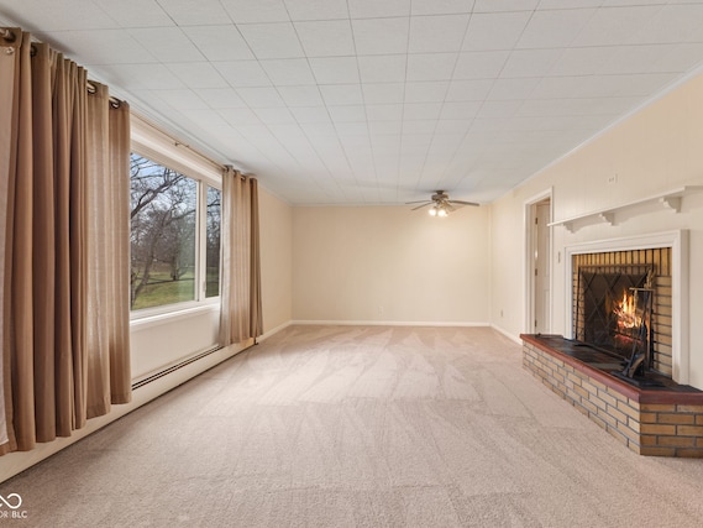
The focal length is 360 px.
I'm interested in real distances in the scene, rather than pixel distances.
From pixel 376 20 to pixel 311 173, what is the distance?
3.24 meters

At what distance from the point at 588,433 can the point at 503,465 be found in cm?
90

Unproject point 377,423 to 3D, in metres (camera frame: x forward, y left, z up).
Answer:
(2.73, -0.20, -1.22)

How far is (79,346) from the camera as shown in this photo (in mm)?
2291

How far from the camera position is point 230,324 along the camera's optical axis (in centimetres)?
459

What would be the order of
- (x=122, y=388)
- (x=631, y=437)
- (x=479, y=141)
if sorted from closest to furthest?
(x=631, y=437) < (x=122, y=388) < (x=479, y=141)

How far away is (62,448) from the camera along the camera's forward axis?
2.42 metres

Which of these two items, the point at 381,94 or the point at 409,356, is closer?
the point at 381,94

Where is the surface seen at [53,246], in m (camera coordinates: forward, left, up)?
(2.16, 1.73, 0.10)

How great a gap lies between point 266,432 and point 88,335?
1372mm

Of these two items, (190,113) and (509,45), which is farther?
(190,113)

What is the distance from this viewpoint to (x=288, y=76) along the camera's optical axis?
8.13 ft

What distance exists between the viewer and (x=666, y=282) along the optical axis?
253cm

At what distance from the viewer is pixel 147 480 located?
207cm

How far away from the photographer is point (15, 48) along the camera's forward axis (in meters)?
2.01

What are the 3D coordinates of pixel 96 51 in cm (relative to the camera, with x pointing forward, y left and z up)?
(229, 157, 132)

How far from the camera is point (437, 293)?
7206 mm

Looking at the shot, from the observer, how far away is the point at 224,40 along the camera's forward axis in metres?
2.11

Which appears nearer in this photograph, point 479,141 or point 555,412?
point 555,412

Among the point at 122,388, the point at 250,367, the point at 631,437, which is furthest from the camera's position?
the point at 250,367

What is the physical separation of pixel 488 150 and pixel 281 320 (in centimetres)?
477

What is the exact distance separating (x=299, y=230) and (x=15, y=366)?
576 cm

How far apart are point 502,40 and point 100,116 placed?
2672mm
